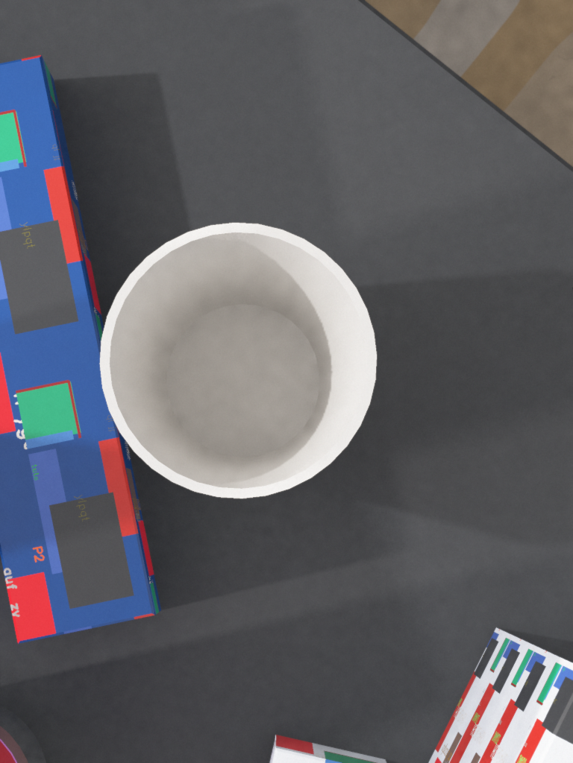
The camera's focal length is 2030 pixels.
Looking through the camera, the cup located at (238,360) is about 71.7 cm away.
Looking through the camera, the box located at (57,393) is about 68.1 cm away.
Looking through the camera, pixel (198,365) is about 71.7 cm away.
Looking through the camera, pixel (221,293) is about 70.0 cm away.
